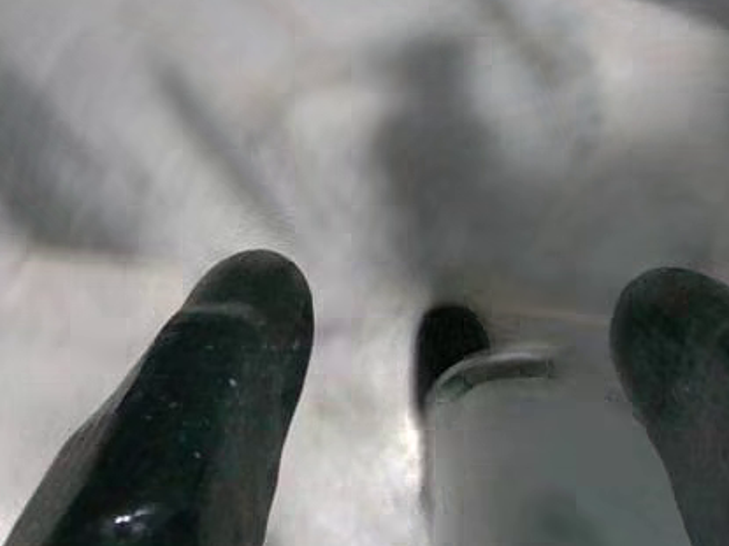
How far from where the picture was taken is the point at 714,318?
0.077 m

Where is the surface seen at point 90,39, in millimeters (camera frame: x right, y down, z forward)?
(-255, -219, 675)

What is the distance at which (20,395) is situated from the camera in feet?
2.242

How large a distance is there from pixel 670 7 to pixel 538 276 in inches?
10.53

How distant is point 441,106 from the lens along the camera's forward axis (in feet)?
2.076

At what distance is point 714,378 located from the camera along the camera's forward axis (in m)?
0.072

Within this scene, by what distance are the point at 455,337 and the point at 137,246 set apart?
0.988ft

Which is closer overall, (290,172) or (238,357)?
(238,357)

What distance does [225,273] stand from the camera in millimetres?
90

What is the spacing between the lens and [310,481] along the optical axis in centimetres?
65.1

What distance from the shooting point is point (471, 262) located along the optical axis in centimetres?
63.0

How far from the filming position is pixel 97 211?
0.674 m

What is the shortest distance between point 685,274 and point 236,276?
0.057m

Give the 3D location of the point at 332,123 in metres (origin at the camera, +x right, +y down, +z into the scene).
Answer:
(-0.027, -0.135, 0.645)

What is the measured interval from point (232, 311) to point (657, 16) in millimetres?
640

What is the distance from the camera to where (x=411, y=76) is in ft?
2.085

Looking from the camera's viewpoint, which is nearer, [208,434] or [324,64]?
[208,434]

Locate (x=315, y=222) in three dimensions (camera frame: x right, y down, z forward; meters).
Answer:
(-0.043, -0.046, 0.648)

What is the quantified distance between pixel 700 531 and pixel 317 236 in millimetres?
579

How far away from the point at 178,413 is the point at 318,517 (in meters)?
0.623

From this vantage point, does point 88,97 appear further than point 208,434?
Yes
